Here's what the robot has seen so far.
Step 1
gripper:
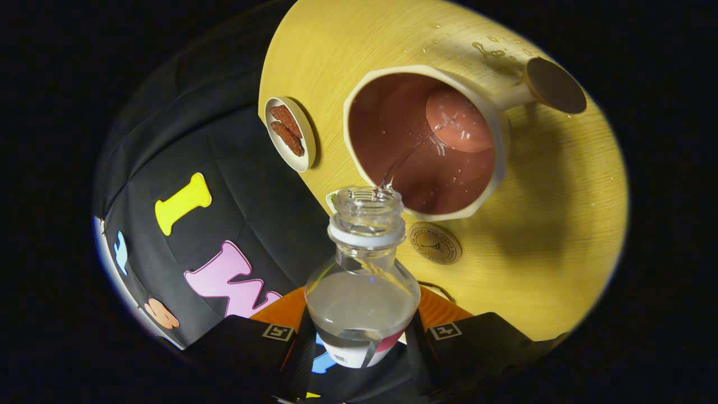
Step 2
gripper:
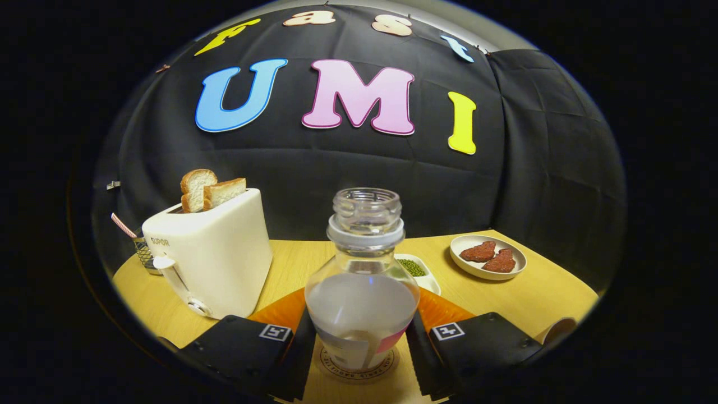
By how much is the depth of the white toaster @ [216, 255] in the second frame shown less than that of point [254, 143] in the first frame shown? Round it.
0.49 m
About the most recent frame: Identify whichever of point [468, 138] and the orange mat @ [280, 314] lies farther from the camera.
point [468, 138]
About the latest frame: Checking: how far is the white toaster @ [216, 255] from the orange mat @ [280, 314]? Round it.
0.11 m
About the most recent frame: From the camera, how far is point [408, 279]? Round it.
0.10 m
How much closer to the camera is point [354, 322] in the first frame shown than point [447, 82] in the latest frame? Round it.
0.45 m
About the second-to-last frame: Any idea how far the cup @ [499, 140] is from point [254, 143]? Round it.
0.82 m
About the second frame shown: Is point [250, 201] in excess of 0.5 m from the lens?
no
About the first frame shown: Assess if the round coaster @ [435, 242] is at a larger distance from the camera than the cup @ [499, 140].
yes
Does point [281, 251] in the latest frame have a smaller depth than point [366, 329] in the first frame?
no
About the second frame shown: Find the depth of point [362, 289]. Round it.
0.08 m
